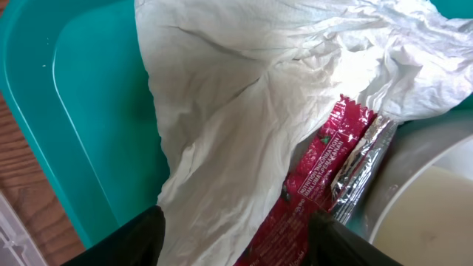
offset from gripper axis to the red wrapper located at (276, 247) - 2.1 cm to the right, then 3.3 cm down
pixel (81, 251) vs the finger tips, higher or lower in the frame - lower
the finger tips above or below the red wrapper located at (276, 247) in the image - above
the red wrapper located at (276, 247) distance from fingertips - 4.1 cm
